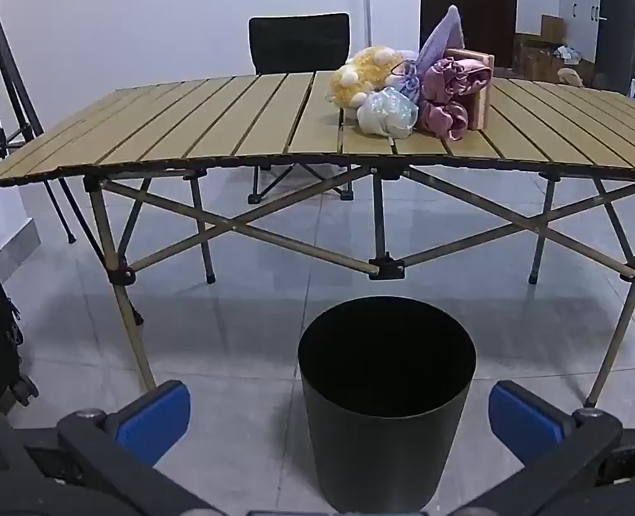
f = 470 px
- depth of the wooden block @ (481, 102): 551 millimeters.
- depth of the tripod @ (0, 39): 771 millimeters.
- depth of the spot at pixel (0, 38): 772 millimeters.
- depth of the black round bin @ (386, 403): 723 millimeters.
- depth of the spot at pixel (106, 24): 1953 millimeters.
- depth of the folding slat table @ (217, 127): 616 millimeters.
